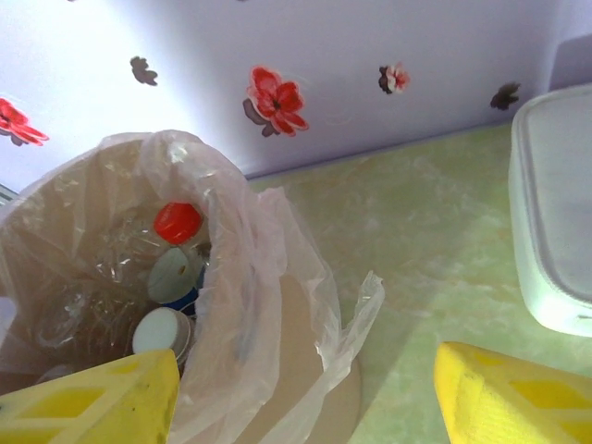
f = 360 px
1. If someone viewed this photo upside down, would the red cap @ (178,222) look lower than the white cap @ (165,328) to them? Format: JSON
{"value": "yes"}
2. Scanning the photo from its right edge to its left, does the centre come before or after the white fabric case @ (551,129)? Format: JSON
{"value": "after"}
3. If you scatter-plot the objects' pixel coordinates on matplotlib's default y-up axes without inverting them, which of the white cap @ (165,328) or the red cap @ (178,222) is plotted higher? Format: JSON
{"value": "the white cap"}
